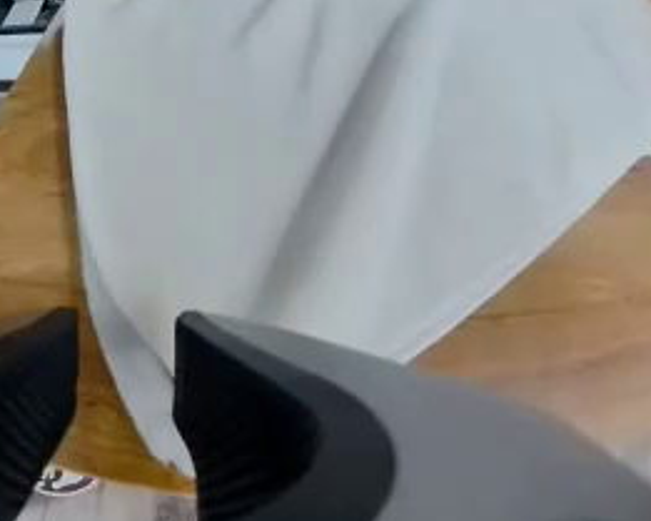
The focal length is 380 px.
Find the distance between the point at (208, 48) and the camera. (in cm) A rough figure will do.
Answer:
19
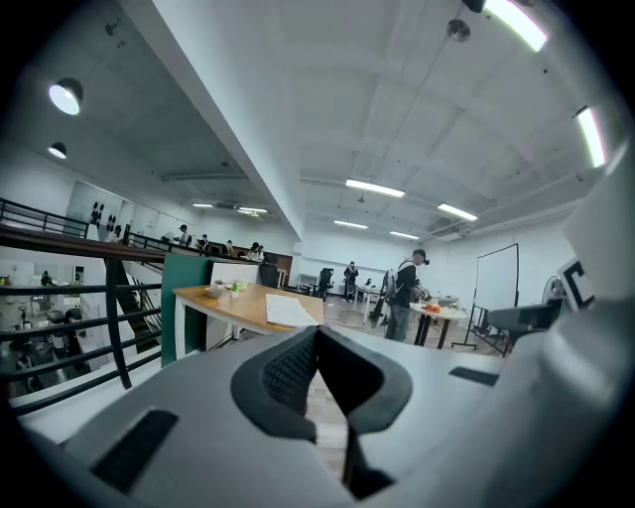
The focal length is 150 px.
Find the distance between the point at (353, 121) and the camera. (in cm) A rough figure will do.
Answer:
203
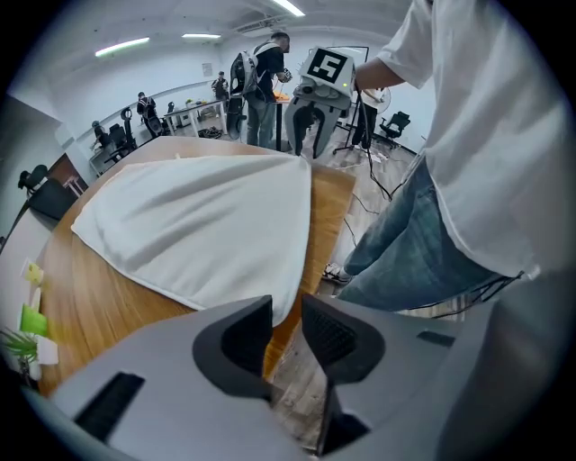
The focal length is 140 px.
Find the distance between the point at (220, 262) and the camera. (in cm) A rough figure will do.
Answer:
13
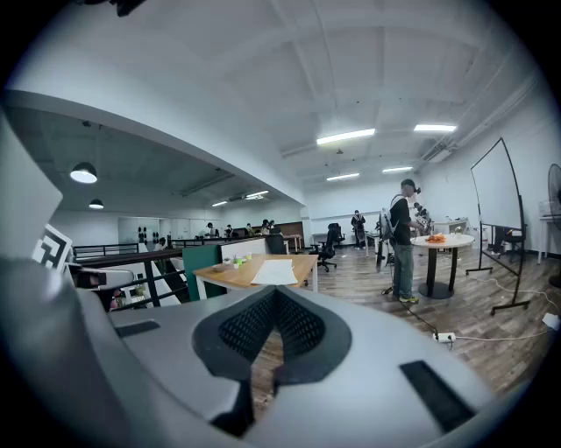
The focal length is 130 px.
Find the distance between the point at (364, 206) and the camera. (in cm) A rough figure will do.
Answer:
498
